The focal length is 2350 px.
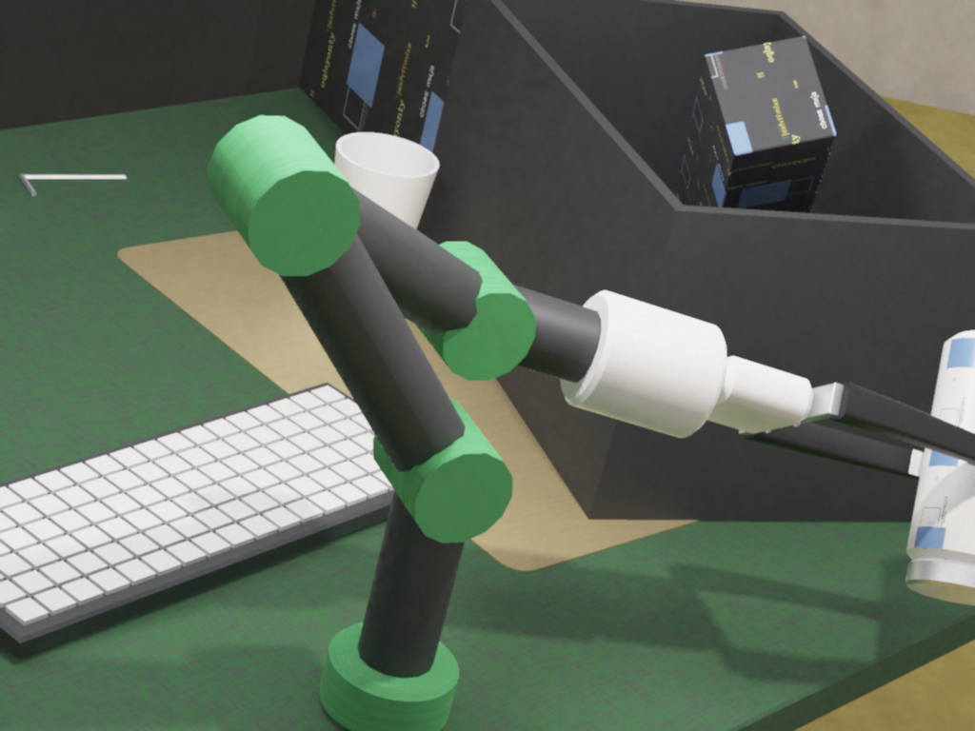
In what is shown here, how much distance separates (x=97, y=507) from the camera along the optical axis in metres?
1.352

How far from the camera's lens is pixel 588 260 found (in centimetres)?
151.1

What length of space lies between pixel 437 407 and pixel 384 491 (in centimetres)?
28.9

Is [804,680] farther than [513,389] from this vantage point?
No

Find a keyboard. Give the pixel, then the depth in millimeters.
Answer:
[181, 513], 1367 millimeters

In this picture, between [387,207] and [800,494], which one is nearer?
[800,494]

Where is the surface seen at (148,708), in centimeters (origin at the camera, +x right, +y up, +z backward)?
(-17.7, -17.9, -122.7)

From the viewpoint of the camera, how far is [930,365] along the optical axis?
153.0 cm

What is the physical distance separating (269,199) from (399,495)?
8.21 inches

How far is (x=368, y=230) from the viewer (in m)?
1.118

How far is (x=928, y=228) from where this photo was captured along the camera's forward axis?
147.2 centimetres

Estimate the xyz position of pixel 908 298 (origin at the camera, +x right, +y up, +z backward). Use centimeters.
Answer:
(26.8, 4.3, -149.5)

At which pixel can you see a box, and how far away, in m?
(758, 130), 1.505 m

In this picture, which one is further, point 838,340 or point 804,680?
point 838,340

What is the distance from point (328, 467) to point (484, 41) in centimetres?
38.5

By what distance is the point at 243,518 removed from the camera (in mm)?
1379

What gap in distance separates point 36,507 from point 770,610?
45.3 cm

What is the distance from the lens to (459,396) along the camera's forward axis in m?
1.609

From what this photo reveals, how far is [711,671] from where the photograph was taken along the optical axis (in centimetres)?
137.8
